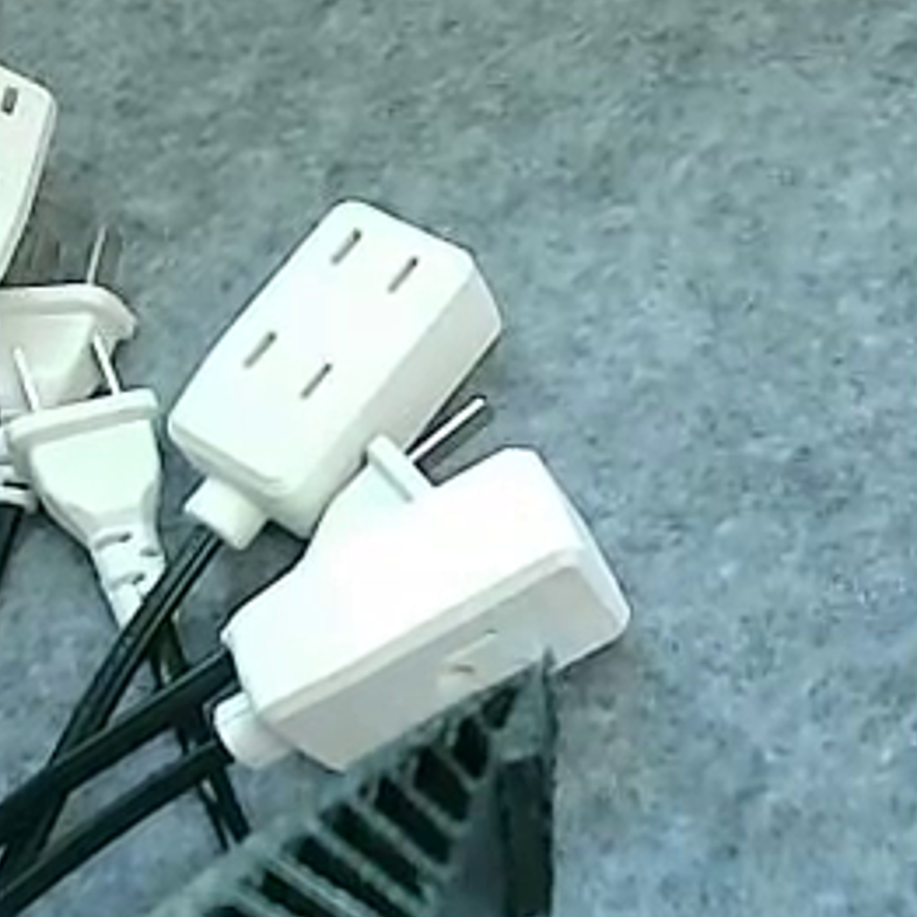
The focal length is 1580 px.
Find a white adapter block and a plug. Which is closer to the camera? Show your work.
White adapter block: pixel (467, 586), depth ≈ 21.4 cm
Plug: pixel (372, 316), depth ≈ 24.9 cm
Compare the depths: 21.4 < 24.9
Answer: white adapter block
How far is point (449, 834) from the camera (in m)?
0.113
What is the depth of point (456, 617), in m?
0.213
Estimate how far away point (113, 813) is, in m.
0.241
